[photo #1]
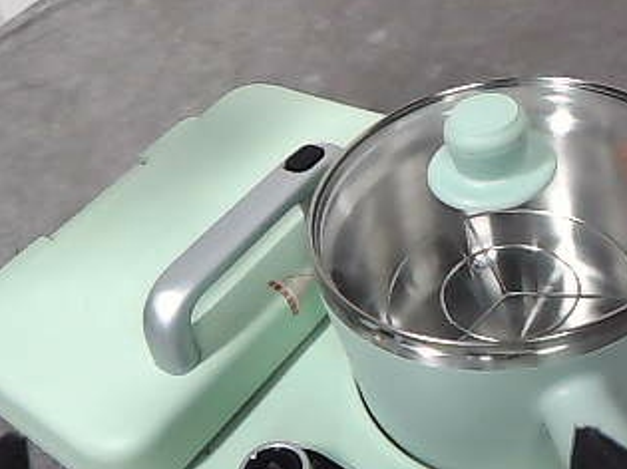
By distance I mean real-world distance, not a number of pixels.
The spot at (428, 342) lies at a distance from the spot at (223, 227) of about 14.3 centimetres.
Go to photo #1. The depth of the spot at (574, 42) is 67.3 centimetres.
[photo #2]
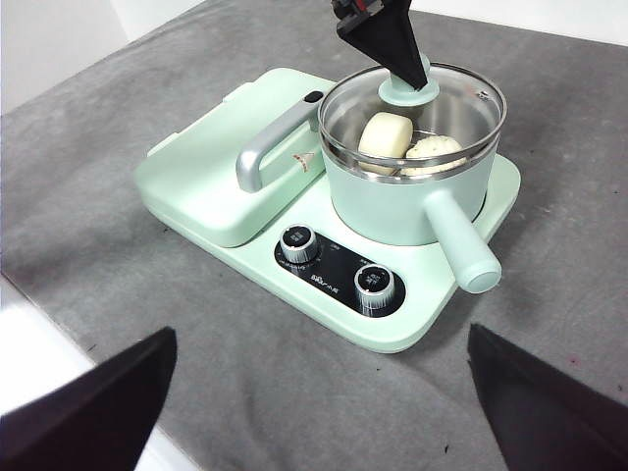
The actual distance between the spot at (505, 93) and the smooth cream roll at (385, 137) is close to 31.7 centimetres.
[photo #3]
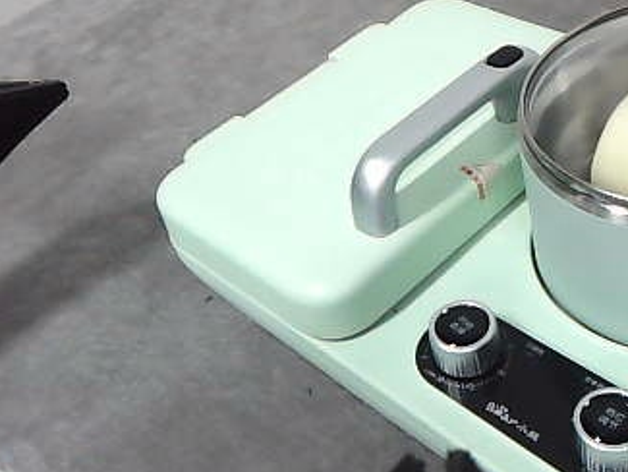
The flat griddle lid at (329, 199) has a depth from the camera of 46.4 centimetres.
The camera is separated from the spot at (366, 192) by 43.0 centimetres.
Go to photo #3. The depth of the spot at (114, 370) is 54.2 centimetres.
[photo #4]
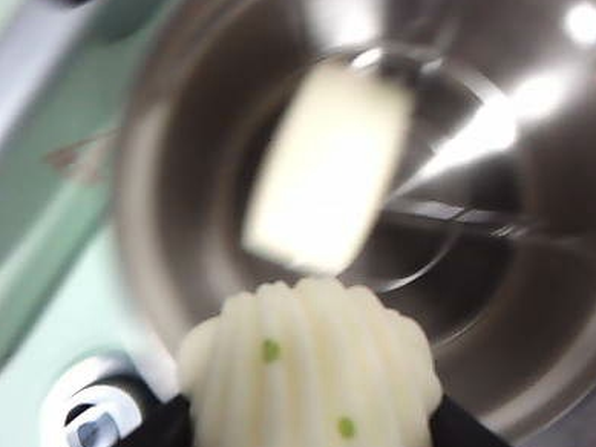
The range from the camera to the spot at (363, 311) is 11.6 centimetres.
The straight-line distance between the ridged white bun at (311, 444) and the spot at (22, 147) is 16.0 centimetres.
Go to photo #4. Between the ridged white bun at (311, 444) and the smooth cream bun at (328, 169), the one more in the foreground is the ridged white bun.
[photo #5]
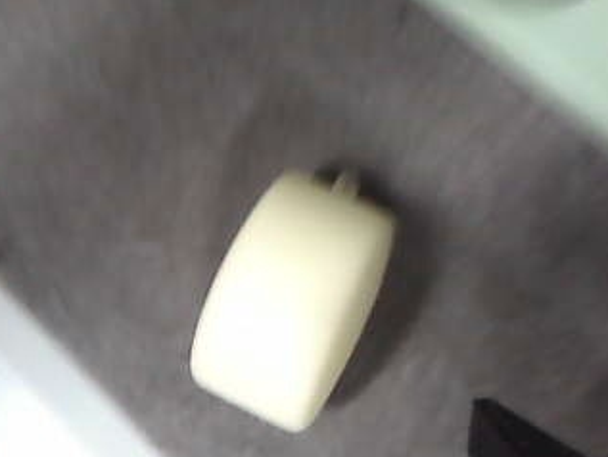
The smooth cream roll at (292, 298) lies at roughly 20.5 centimetres from the camera.
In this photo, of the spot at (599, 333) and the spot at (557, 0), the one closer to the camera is the spot at (557, 0).
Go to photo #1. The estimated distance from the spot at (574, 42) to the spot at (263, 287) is 36.7 centimetres.
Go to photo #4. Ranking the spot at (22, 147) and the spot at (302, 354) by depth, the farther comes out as the spot at (22, 147).
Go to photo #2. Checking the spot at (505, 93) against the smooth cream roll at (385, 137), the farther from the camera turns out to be the spot at (505, 93).
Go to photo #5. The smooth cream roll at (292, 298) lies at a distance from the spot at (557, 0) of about 8.5 centimetres.
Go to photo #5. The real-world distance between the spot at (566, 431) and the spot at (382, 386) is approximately 4.7 centimetres.
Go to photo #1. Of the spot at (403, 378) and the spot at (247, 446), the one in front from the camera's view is the spot at (403, 378).
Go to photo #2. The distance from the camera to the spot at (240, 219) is 41.6 centimetres.
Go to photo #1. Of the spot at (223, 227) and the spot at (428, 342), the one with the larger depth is the spot at (223, 227).
